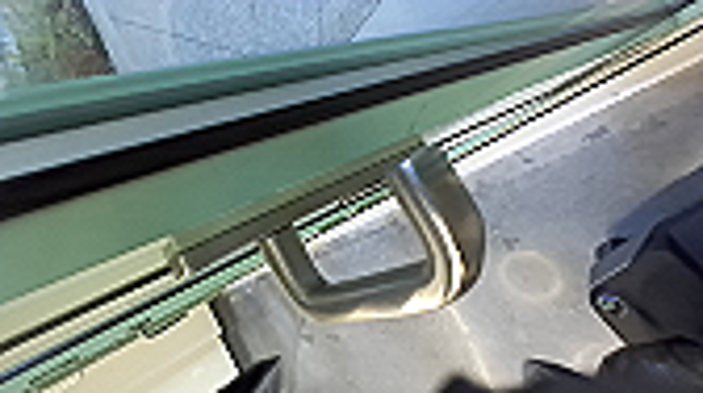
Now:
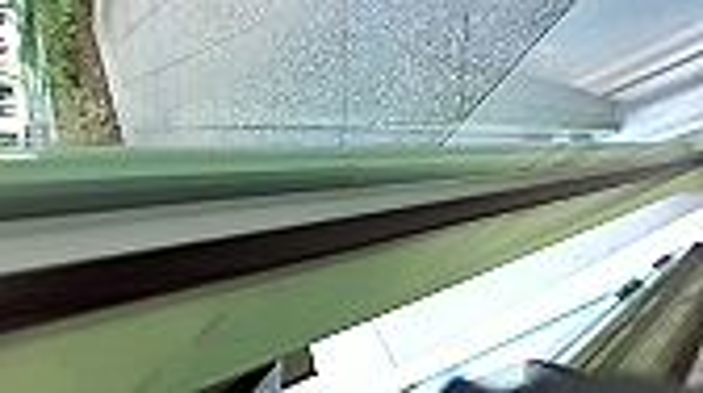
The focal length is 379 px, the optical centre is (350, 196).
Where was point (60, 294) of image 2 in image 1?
on the gripper
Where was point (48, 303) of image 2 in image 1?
on the gripper
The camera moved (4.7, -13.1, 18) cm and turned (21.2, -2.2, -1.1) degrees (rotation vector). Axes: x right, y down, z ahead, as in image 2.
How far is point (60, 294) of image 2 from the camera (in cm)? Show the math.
In image 1: it moves with the camera, so can't triangulate
Estimated depth ≈ 11.5 cm
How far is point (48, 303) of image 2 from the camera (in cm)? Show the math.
In image 1: it moves with the camera, so can't triangulate
Estimated depth ≈ 11.3 cm
